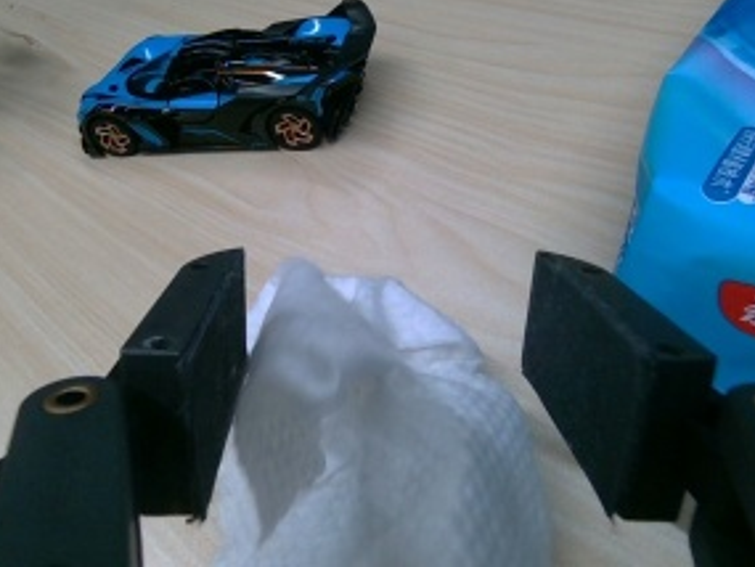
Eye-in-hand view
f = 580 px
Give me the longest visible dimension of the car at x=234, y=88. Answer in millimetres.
132 mm
